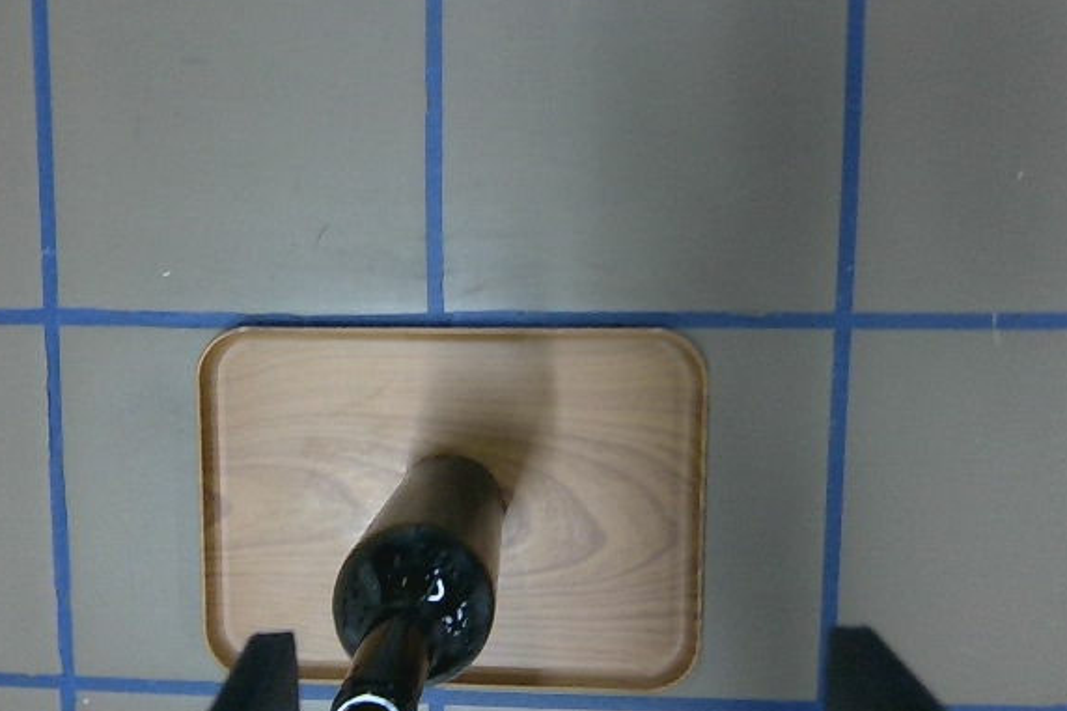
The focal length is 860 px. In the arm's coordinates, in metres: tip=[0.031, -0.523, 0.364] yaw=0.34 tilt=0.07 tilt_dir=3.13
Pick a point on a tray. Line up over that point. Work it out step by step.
Tray: at (584, 420)
Spot straight below the gripper: (547, 383)
Offset right in the image ≈ 0.024 m
Offset up in the image ≈ -0.023 m
Image right, in the arm's axes = (cos(yaw), sin(yaw)) = (cos(0.34), sin(0.34)) = (0.943, 0.333)
Image up, in the arm's axes = (-sin(yaw), cos(yaw)) = (-0.333, 0.943)
Move = offset right × image right + offset up × image up = 0.024 × (0.943, 0.333) + (-0.023) × (-0.333, 0.943) = (0.030, -0.014) m
Goal = tip + move = (0.031, -0.523) + (0.030, -0.014) = (0.061, -0.537) m
Distance to move = √(0.030² + (-0.014)²) = 0.033 m
Lined up before moving (within 0.02 m)? 0.033 ≥ 0.02, so no
